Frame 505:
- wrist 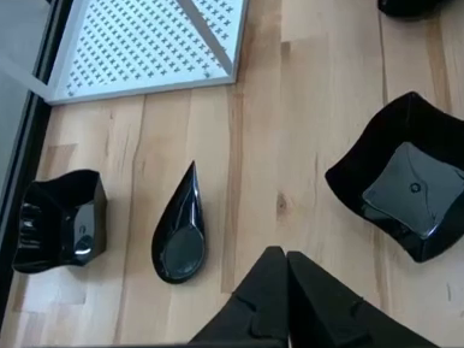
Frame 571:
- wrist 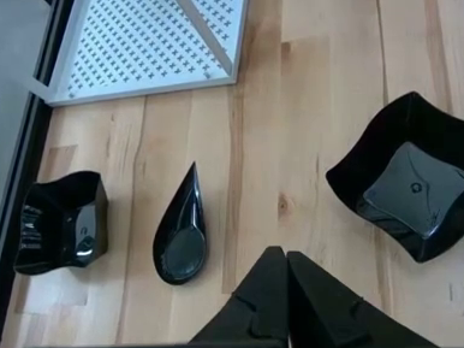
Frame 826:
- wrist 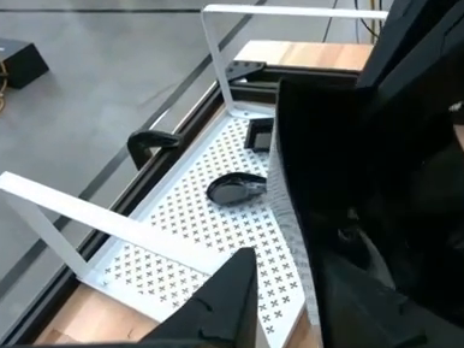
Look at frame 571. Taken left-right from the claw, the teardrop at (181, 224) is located 2.7 inches left.
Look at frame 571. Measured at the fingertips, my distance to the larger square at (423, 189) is 7.4 inches.
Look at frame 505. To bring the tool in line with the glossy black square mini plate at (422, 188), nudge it right.
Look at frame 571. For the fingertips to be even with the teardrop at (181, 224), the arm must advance 7.6 inches.
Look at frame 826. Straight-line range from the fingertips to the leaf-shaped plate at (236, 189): 13.6 inches.
